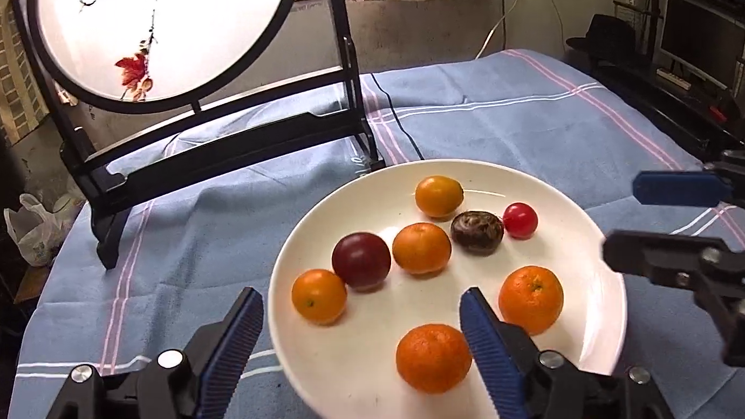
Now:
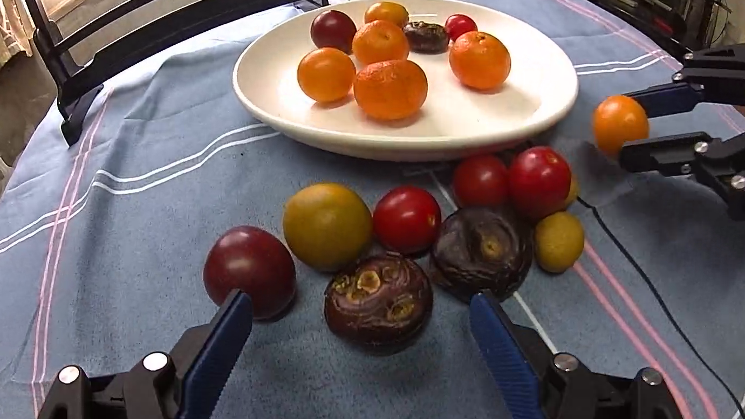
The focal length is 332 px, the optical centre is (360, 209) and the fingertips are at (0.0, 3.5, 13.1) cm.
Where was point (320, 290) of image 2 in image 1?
out of view
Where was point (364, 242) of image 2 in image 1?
out of view
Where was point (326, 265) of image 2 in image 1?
out of view
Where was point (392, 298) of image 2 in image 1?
out of view
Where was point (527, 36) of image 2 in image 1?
[588, 239]
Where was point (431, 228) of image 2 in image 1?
out of view
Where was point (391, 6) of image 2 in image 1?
[443, 182]
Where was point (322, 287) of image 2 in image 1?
out of view
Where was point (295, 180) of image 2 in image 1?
out of view
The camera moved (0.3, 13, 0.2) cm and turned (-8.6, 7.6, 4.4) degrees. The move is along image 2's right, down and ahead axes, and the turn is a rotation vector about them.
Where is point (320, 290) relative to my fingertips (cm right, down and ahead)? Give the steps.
In image 1: out of view, so can't triangulate
Depth by eye ≈ 14.4 cm
Right of the camera = (x - centre x) · depth / focal length = (320 - 360) · 14.4 / 332 = -1.7 cm
Down from the camera = (y - centre y) · depth / focal length = (290 - 209) · 14.4 / 332 = 3.5 cm
Offset = (right, down, depth) - fingertips = (-1.7, 3.5, 14.4) - (0.0, 3.5, 13.1) = (-1.7, 0.0, 1.3) cm
If I closed now, would that point be between the fingertips? maybe
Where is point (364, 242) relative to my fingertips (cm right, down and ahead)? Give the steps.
In image 1: out of view, so can't triangulate
Depth by eye ≈ 13.8 cm
Right of the camera = (x - centre x) · depth / focal length = (364 - 360) · 13.8 / 332 = 0.2 cm
Down from the camera = (y - centre y) · depth / focal length = (242 - 209) · 13.8 / 332 = 1.4 cm
Offset = (right, down, depth) - fingertips = (0.2, 1.4, 13.8) - (0.0, 3.5, 13.1) = (0.2, -2.1, 0.7) cm
If I closed now, would that point be between the fingertips? no
